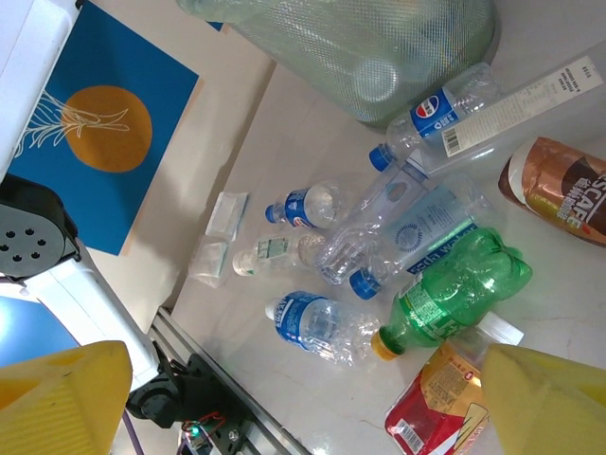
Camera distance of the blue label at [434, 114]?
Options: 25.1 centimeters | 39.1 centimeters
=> 39.1 centimeters
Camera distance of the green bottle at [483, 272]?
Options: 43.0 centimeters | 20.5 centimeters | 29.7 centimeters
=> 29.7 centimeters
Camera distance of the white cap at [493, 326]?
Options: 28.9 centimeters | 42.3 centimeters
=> 28.9 centimeters
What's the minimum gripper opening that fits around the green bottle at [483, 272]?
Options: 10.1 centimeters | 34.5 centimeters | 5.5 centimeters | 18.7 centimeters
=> 5.5 centimeters
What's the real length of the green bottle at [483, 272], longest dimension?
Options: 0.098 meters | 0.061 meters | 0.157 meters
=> 0.157 meters
